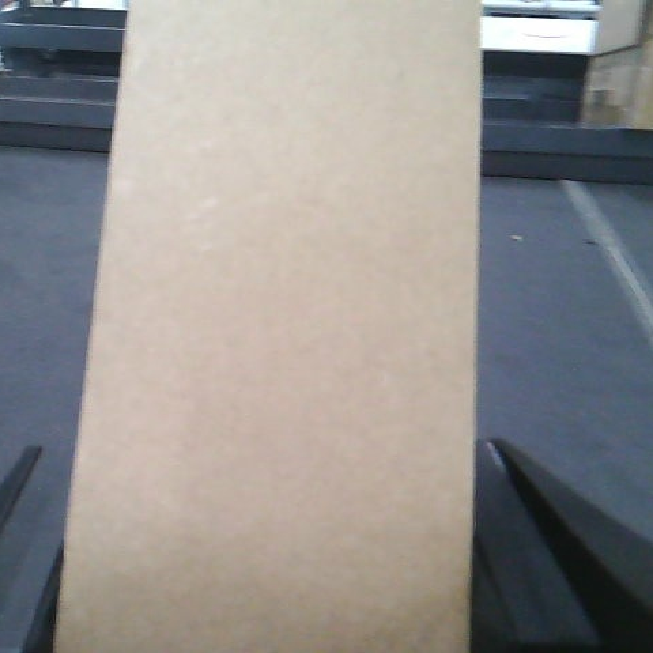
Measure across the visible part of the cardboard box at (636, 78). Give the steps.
Physical span ~ 10.5 cm
Opposite edges: (636, 48), (636, 128)
Apparent span = 128 - 48 = 80 px
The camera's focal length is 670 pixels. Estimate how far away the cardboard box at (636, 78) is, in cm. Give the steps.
Distance = focal length * physical span / apparent span = 670 * 10.5 / 80 = 87.9 cm
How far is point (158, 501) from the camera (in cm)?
8.8
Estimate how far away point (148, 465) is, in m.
0.089
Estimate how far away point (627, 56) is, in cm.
93.3
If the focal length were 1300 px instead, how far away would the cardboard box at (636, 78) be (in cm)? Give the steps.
Distance = focal length * physical span / apparent span = 1300 * 10.5 / 80 = 170.6 cm
